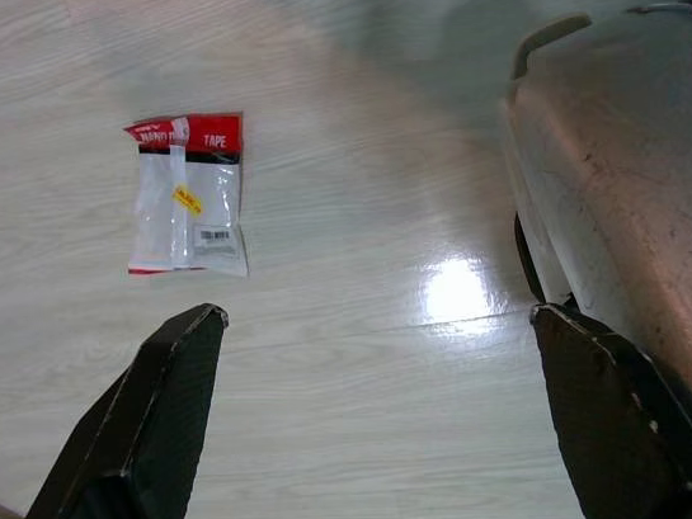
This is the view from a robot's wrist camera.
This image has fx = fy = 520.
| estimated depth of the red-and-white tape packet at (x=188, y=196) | 52.8 centimetres. |
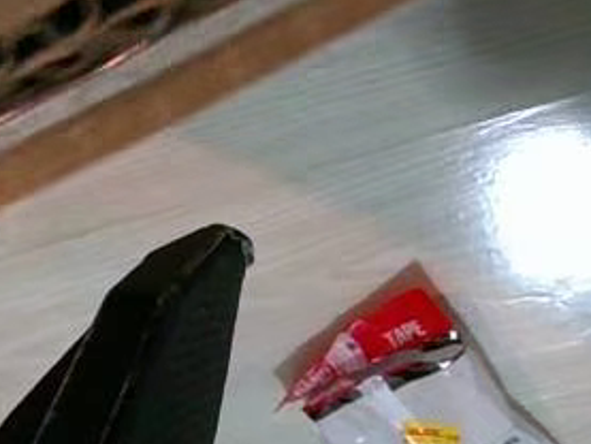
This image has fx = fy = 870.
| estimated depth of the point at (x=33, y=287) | 55.5 centimetres. |
